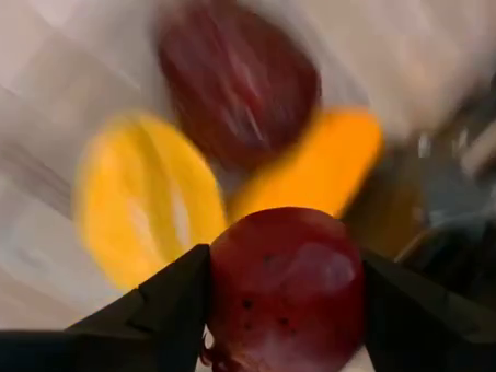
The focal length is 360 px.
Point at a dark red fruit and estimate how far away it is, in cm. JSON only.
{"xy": [285, 322], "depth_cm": 8.1}
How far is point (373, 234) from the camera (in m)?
0.239
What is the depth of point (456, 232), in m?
0.244
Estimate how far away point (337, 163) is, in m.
0.190
